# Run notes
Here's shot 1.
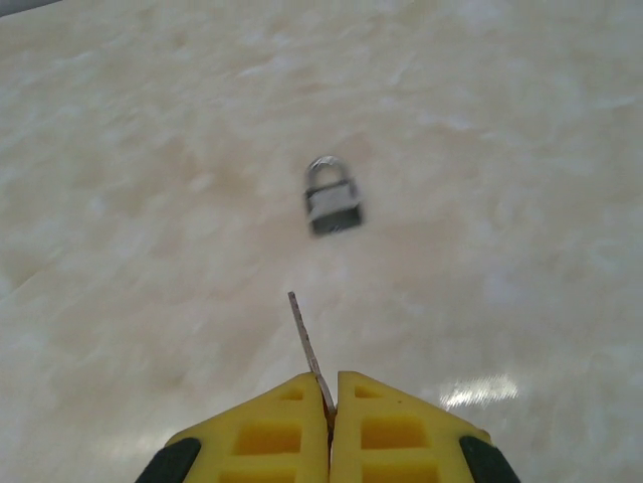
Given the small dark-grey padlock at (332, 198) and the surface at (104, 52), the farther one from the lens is the surface at (104, 52).
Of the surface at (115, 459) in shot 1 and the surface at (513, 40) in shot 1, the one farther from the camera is the surface at (513, 40) in shot 1.
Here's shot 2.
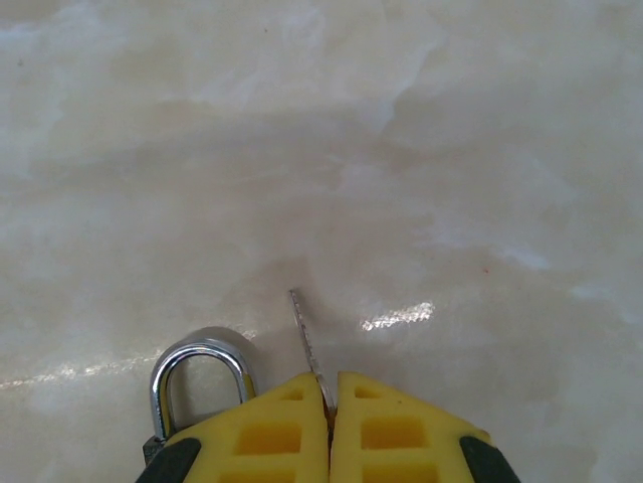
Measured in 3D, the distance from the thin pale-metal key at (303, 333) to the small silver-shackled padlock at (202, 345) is 2.6 cm.
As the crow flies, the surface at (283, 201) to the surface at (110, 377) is 6.6 cm.
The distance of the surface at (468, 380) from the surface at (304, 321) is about 4.7 cm.
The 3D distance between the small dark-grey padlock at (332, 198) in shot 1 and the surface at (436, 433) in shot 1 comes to 18.7 cm.
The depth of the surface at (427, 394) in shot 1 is 21.3 cm.
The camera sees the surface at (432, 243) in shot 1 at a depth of 23.5 cm.
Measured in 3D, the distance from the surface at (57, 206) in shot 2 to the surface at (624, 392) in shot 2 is 16.3 cm.
